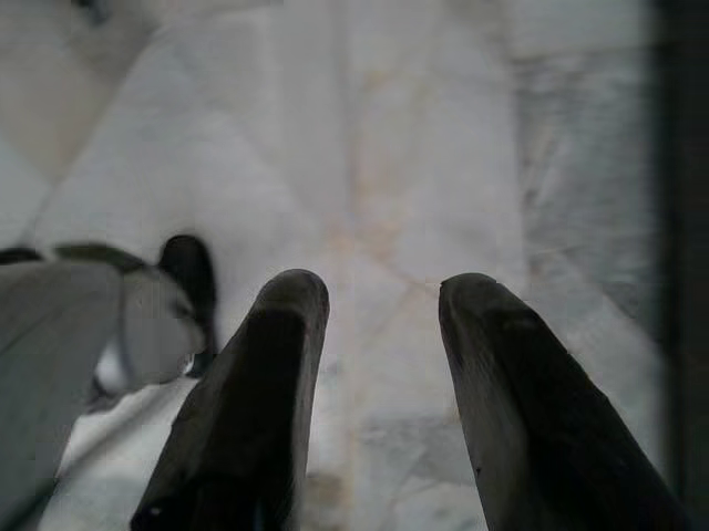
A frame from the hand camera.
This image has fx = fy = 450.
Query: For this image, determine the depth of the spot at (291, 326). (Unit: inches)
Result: 2.8 inches or so.
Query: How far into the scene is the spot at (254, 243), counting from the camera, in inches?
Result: Somewhere near 23.5 inches.
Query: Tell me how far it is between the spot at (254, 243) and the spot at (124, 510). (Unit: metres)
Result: Best guess: 0.417 metres.
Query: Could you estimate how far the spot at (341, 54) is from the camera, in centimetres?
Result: Estimated at 57.4 centimetres.
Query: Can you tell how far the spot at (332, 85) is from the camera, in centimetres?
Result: It's roughly 57.8 centimetres from the lens.
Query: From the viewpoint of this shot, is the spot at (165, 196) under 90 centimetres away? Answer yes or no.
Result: yes
